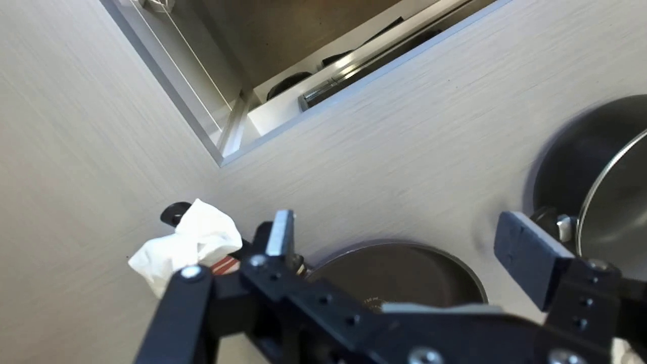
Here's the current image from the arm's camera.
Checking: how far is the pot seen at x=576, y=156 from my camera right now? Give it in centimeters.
46.5cm

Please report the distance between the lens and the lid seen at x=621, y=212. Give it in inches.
22.3in

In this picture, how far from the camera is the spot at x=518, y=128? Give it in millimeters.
505mm

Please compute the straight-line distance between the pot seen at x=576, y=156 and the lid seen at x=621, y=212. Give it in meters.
0.187m

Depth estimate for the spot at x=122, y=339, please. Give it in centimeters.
55.2cm

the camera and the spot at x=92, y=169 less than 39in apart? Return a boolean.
true

